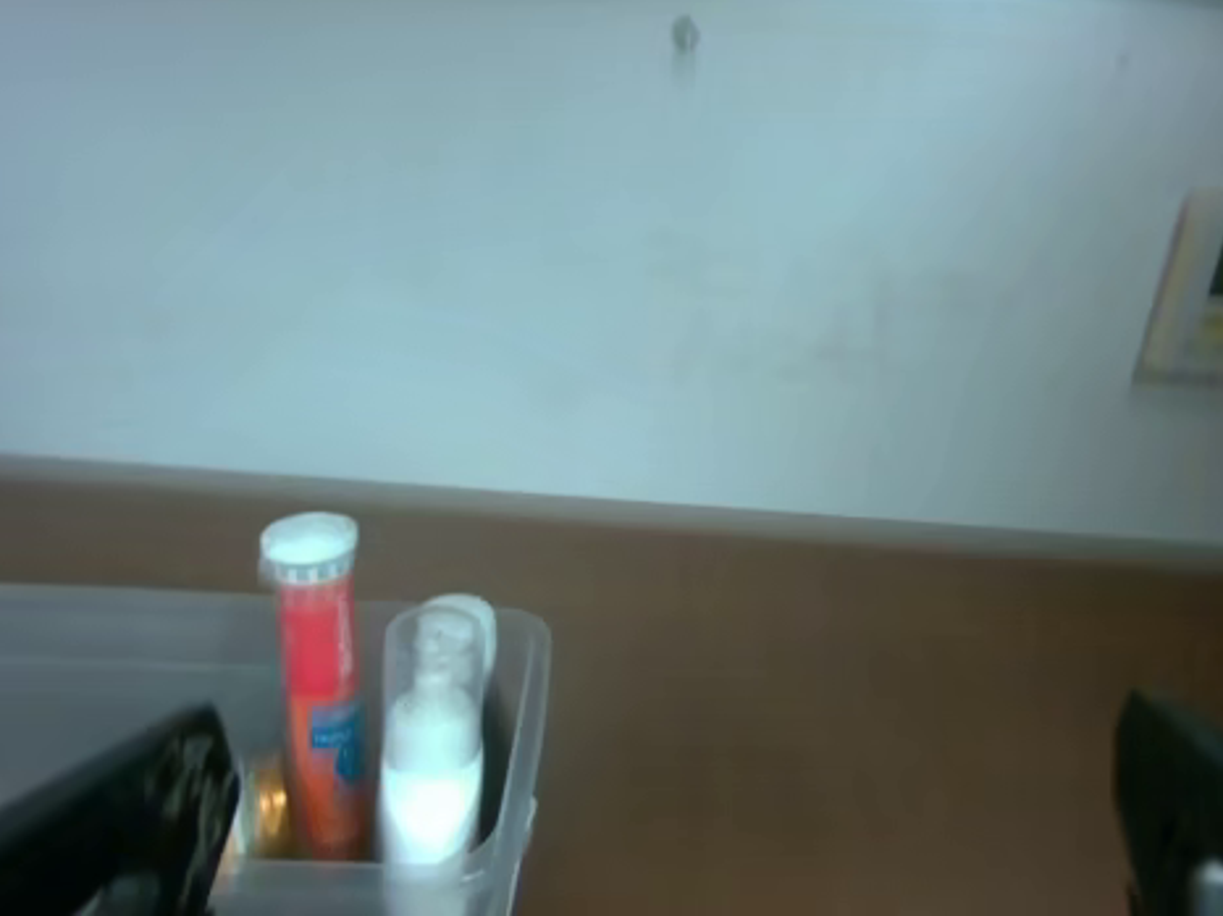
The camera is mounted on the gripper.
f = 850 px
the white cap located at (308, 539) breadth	33 mm.
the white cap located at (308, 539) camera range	313 mm.
